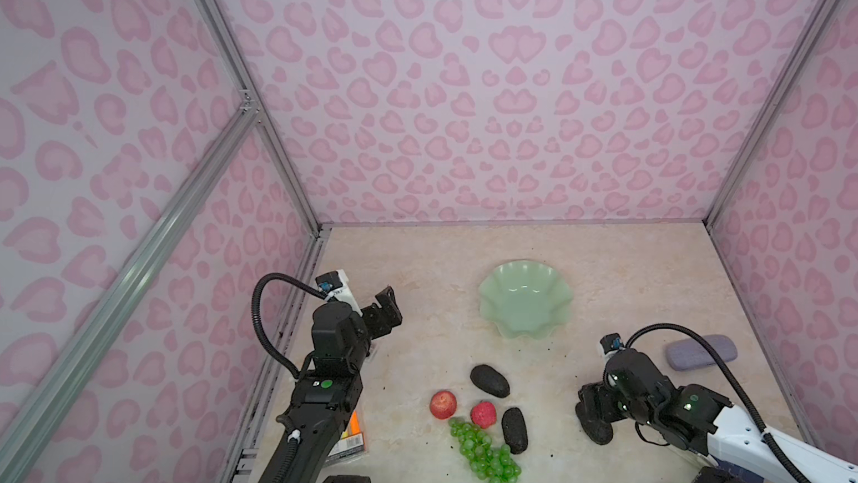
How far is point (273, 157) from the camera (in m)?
1.051
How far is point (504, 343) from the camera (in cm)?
98.2
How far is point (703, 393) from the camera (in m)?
0.587
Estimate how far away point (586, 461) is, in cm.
81.7
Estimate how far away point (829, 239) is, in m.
0.851
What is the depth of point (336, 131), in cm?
103.6
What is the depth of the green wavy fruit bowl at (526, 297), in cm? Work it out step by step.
Endpoints: (479, 297), (573, 297)
Real size ≈ 22.9 cm
Apparent size = 573 − 479 = 94 px
Focal length ≈ 420 px
Depth = focal length × real size ÷ apparent size = 420 × 22.9 ÷ 94 = 102.3 cm
